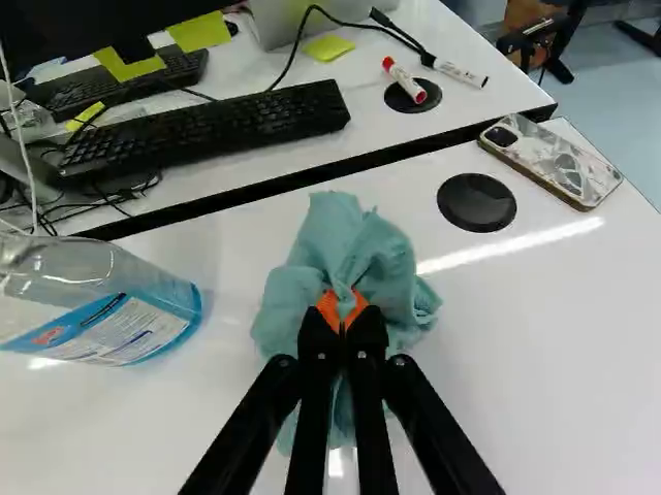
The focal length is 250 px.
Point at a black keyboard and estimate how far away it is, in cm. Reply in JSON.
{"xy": [140, 144], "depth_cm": 35.7}
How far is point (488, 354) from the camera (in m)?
0.225
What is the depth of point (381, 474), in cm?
7.9
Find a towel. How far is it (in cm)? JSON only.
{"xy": [345, 248], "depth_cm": 15.0}
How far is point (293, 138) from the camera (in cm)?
37.2
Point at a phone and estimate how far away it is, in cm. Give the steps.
Position in the image: (572, 174)
Endpoints: (491, 126), (607, 195)
Apparent size = √((607 - 491)² + (195 - 126)²) = 135 px
Real size ≈ 16.1 cm
Distance = focal length · real size / apparent size = 250 · 16.1 / 135 = 29.8 cm
